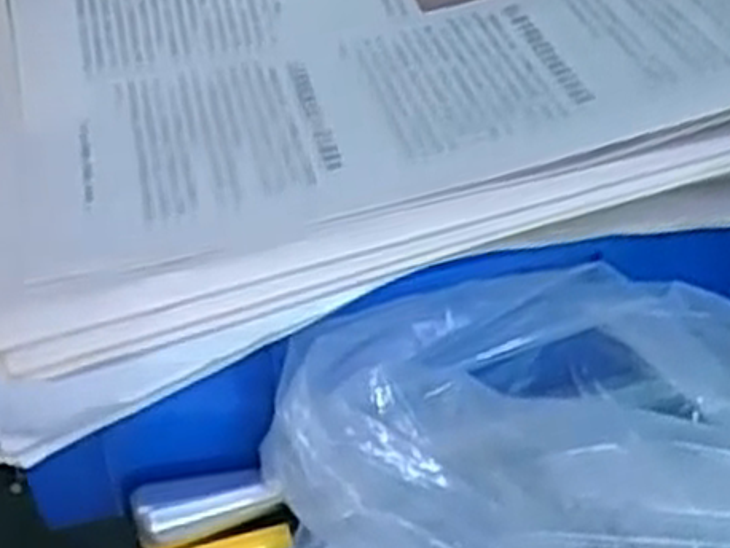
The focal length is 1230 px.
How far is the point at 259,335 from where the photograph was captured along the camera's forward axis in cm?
32.0

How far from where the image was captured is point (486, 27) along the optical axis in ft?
1.33

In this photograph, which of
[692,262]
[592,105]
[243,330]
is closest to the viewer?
[243,330]

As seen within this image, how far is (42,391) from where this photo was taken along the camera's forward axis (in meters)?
0.31

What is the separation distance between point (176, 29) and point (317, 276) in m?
0.15

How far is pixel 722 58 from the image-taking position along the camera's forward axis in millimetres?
357

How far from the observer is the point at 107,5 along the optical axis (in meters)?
0.44

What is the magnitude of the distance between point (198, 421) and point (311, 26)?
5.47 inches

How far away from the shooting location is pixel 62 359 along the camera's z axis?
31.6 cm

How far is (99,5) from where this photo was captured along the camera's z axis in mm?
440

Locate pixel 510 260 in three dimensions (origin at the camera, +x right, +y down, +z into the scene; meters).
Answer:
(0.044, -0.004, 0.369)

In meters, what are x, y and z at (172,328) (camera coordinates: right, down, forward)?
(-0.050, 0.014, 0.319)

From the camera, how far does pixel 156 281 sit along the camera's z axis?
32.2 centimetres

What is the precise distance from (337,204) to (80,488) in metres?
0.14

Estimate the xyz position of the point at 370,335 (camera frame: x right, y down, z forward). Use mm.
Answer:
(2, 18, 359)

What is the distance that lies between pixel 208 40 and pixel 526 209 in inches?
5.91

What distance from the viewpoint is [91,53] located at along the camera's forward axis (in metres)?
0.42

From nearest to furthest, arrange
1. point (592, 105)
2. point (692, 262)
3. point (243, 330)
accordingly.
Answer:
1. point (243, 330)
2. point (592, 105)
3. point (692, 262)

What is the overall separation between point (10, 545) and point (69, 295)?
0.12 m

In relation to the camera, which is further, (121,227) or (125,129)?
(125,129)

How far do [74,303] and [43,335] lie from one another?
0.037 ft

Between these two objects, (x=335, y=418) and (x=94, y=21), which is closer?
(x=335, y=418)

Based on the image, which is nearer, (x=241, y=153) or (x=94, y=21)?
(x=241, y=153)
